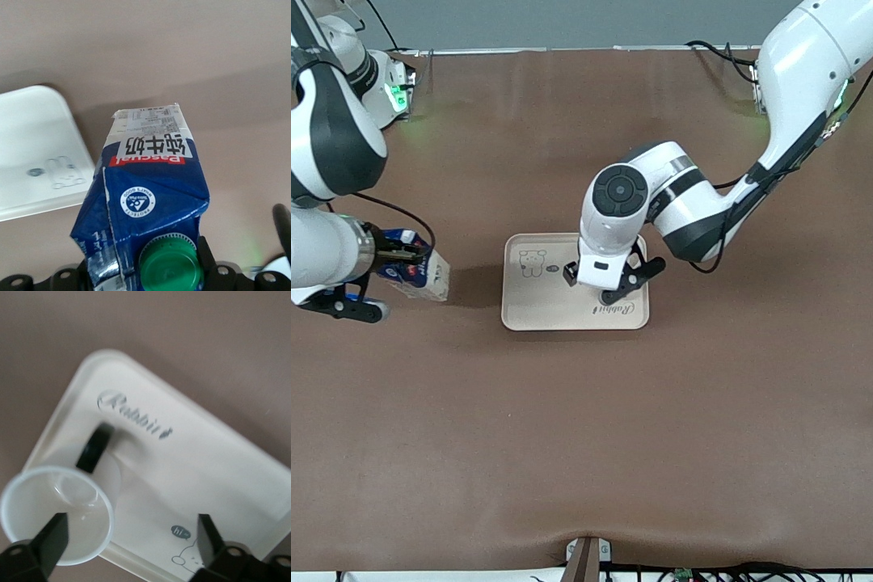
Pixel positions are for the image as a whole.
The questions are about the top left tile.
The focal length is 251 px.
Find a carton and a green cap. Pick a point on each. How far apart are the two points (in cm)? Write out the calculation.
Carton: at (147, 193), depth: about 13.2 cm
Green cap: at (167, 270), depth: about 12.7 cm
Gap in the image plane: about 4.0 cm
Depth gap = 13.2 - 12.7 = 0.5 cm
Total distance = sqrt(gap in the image plane^2 + depth gap^2) = sqrt(4.0^2 + 0.5^2) = 4.0 cm
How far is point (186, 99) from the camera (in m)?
0.39
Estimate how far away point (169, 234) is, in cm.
13.1
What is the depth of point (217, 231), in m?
0.55
